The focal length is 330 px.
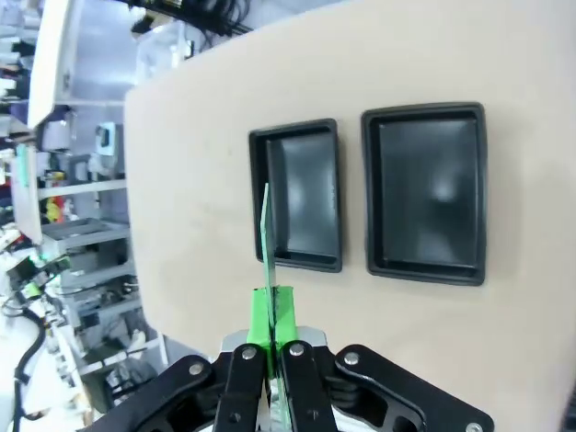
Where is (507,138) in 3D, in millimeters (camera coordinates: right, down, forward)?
(233, -85, 295)

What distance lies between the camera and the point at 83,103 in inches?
62.27

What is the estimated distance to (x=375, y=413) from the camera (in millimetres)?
89

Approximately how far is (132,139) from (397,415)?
78.8 cm

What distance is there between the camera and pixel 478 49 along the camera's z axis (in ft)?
0.969

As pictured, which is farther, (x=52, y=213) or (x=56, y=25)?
(x=52, y=213)

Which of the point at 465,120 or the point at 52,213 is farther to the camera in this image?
the point at 52,213

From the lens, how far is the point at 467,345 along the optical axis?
340 mm

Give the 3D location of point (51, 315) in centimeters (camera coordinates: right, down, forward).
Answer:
(-178.5, 73.9, 198.4)

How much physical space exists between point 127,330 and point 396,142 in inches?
122.32

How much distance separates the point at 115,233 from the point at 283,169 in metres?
2.064

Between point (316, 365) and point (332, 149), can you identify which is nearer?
point (316, 365)

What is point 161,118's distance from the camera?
2.088 feet

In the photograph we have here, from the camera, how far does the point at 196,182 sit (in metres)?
0.586

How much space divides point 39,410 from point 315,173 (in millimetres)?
2285

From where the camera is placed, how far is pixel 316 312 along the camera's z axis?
0.467 metres

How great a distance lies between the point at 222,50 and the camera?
0.517 m
